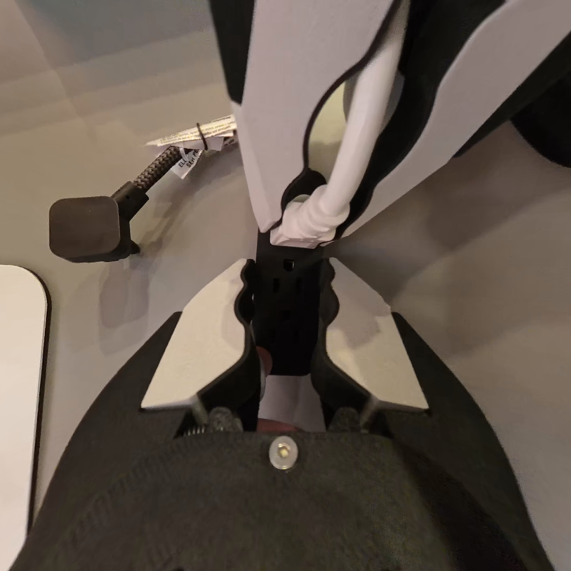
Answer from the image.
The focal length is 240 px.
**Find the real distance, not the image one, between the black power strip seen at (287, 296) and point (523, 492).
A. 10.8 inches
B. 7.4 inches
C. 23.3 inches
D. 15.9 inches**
B

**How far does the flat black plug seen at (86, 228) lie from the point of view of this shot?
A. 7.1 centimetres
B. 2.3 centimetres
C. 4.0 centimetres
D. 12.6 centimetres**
D

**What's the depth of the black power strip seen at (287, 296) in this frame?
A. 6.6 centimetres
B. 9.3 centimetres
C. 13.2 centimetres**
C

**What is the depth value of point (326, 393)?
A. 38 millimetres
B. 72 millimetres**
B

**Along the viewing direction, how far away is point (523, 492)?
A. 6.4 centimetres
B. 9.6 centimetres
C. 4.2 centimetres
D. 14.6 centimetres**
D

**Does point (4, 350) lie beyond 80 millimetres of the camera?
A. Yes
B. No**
A

